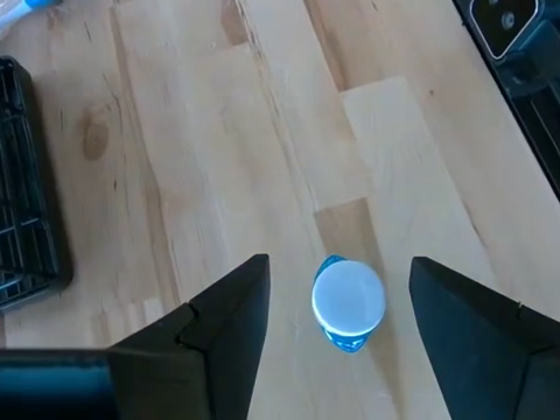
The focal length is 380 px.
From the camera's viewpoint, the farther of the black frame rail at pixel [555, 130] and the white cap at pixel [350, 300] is the black frame rail.
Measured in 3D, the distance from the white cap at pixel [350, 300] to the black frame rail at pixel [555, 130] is 18.7 cm.
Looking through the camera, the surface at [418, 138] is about 22.2 cm away.
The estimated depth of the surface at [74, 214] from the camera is 23.2 cm.
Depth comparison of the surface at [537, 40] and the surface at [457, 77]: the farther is the surface at [457, 77].
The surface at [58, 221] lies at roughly 23.2 cm from the camera.
